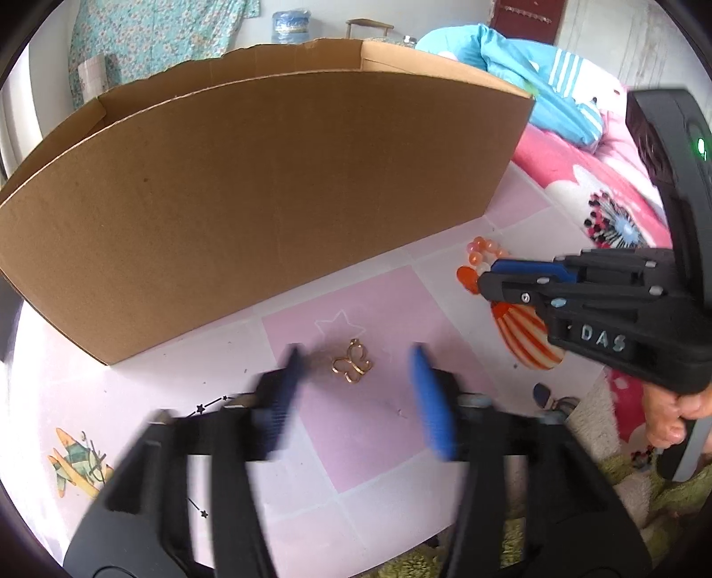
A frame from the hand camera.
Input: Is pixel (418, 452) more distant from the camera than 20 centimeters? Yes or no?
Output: No.
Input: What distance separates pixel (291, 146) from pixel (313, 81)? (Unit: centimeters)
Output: 2.3
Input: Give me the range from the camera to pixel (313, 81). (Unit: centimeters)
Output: 6.3
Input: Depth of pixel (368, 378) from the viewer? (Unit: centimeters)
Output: 12.1
